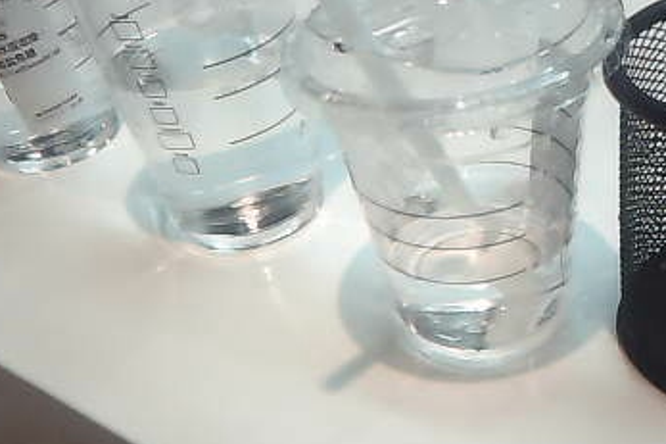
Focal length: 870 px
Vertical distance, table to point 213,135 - 2.1 inches
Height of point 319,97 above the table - 4.0 inches
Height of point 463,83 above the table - 4.2 inches
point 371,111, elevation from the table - 4.0 inches
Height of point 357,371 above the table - 0.0 inches
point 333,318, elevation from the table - 0.0 inches
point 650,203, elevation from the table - 2.5 inches
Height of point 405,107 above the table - 4.1 inches
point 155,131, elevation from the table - 2.2 inches
